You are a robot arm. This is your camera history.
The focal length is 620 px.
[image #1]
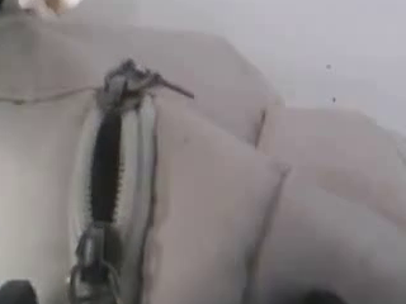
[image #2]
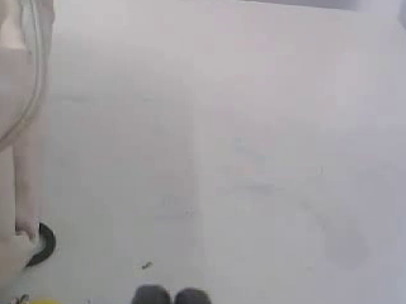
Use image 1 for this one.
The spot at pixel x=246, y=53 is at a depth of 36.9 cm.
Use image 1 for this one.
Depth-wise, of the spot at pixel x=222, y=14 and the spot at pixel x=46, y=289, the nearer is the spot at pixel x=46, y=289.
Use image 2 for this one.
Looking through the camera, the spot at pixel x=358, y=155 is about 46.5 cm away.
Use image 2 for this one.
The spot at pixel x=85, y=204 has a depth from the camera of 38.6 cm.
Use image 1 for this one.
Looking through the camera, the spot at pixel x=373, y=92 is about 35.1 cm away.
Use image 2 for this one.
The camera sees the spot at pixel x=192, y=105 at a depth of 50.1 cm.
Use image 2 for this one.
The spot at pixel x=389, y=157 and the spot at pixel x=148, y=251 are 20.7 cm apart.
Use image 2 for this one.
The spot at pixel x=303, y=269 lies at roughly 36.0 cm from the camera.
